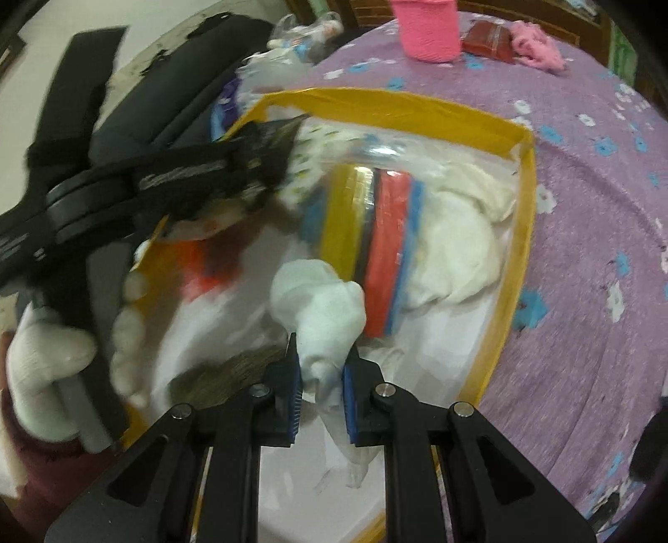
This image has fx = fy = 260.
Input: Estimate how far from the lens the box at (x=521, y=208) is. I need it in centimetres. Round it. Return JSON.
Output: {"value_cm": 11}
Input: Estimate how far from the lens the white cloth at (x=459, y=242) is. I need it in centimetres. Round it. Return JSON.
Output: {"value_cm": 11}
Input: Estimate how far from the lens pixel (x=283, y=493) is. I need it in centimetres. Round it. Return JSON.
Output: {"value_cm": 11}
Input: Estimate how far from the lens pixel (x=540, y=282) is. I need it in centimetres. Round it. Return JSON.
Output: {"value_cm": 11}
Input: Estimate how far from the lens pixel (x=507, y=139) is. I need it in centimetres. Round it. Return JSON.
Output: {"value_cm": 12}
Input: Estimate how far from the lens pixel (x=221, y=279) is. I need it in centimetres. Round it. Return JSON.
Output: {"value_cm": 17}
